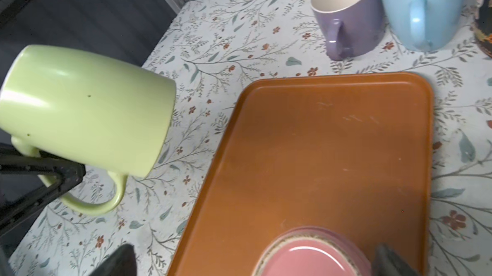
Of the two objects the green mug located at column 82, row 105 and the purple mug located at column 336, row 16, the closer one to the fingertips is the green mug.
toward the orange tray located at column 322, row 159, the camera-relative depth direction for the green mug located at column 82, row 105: farther
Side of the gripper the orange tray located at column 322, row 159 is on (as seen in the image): right
